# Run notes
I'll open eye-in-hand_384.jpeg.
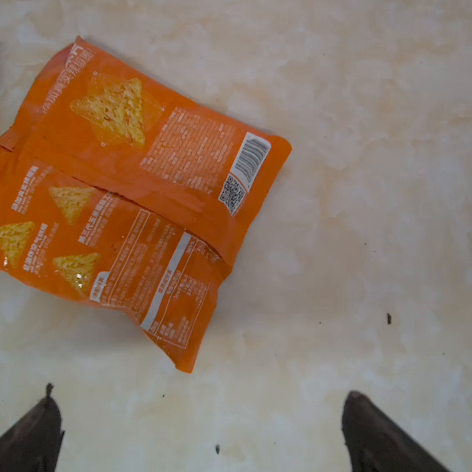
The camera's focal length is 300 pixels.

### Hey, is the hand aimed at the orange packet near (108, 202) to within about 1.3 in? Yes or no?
No.

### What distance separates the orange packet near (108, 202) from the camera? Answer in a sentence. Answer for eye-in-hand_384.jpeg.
The range from the camera to the orange packet near (108, 202) is 5.7 in.

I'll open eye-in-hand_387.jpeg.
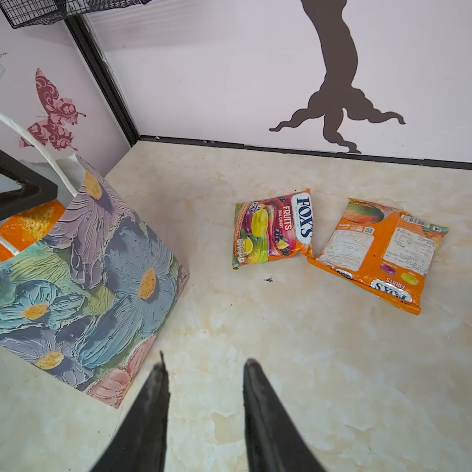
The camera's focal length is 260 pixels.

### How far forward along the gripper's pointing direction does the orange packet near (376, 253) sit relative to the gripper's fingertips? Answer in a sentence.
The remaining forward travel before the fingers are even with the orange packet near (376, 253) is 9.4 in.

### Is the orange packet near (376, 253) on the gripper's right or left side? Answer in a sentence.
Relative to the end effector, the orange packet near (376, 253) falls on the right.

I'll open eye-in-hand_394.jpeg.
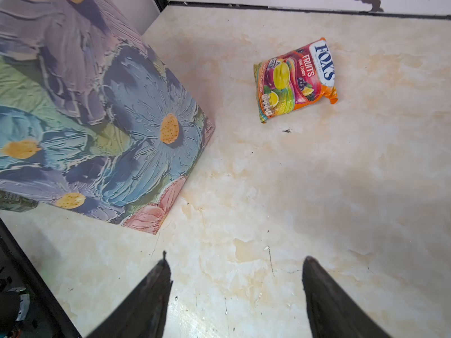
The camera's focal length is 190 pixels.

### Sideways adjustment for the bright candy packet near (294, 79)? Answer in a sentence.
Seen from the wrist camera, the bright candy packet near (294, 79) is offset from the fingertips by 4.1 in to the right.

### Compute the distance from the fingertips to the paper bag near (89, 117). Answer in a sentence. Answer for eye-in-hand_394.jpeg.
Measured at the fingertips, my distance to the paper bag near (89, 117) is 6.1 in.

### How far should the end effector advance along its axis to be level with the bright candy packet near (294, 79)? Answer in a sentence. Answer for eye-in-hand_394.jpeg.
The forward offset of the bright candy packet near (294, 79) from the gripper's fingertips along the tool axis is 11.1 in.

